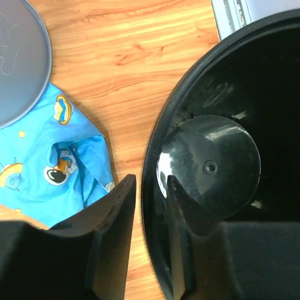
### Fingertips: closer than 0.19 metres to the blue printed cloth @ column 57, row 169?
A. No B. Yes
A

